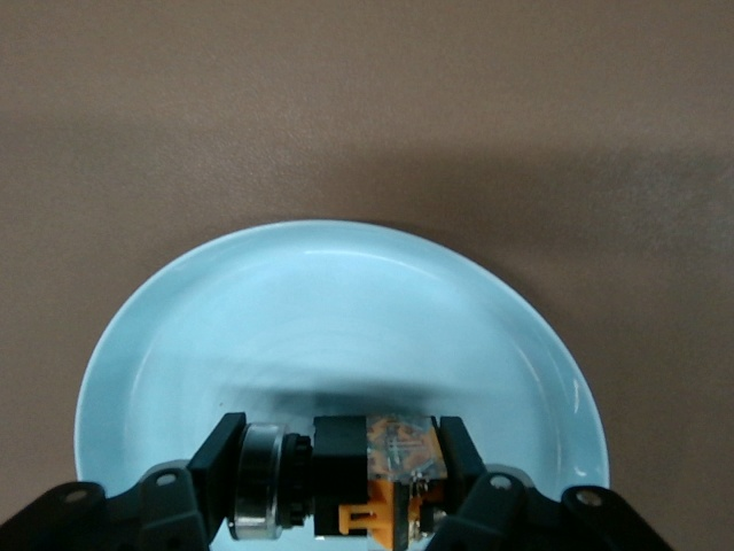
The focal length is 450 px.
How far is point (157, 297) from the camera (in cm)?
14.8
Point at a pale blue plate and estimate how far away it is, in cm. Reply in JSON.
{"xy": [344, 311], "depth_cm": 14.9}
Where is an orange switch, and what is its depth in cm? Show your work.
Pixel: (379, 471)
Opposite edges: (367, 470), (441, 494)
Apparent size = √((441 - 367)² + (494 - 470)²) = 78 px
Actual size ≈ 2.3 cm
Distance = focal length × actual size / apparent size = 450 × 2.3 / 78 = 13.3 cm
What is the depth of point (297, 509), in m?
0.130
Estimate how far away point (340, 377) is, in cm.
15.7
